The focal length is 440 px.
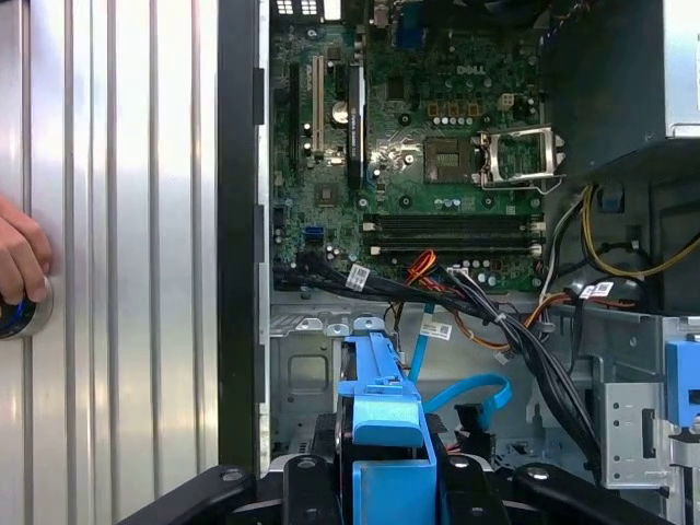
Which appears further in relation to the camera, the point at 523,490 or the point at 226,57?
the point at 226,57

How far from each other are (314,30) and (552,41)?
0.216 meters

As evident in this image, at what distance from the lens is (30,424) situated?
0.398 m

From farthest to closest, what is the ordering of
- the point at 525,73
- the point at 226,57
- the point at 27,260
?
1. the point at 525,73
2. the point at 27,260
3. the point at 226,57

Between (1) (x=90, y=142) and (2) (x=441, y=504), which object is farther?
(1) (x=90, y=142)

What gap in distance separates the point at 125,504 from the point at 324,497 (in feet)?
1.327

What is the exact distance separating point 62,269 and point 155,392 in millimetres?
144

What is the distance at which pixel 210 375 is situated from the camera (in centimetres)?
40.2

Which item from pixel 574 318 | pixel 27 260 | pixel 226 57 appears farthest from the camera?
pixel 27 260

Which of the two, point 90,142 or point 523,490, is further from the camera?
point 90,142

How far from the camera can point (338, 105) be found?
1.264 ft

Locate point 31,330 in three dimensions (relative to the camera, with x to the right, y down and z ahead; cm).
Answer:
(-28.8, 5.8, 39.1)

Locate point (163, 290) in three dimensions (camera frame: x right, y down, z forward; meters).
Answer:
(-0.171, 0.021, 0.402)

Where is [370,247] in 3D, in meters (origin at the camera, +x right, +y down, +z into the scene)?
(0.020, -0.017, 0.386)

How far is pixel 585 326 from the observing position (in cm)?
32.1

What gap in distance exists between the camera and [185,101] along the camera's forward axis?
40.6 centimetres

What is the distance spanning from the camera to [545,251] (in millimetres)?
395

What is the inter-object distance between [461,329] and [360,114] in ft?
0.654

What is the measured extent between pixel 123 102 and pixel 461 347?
39.1cm

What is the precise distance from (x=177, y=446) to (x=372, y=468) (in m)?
0.354

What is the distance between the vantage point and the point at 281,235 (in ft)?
1.260

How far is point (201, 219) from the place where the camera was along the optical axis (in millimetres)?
404

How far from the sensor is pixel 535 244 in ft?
1.235
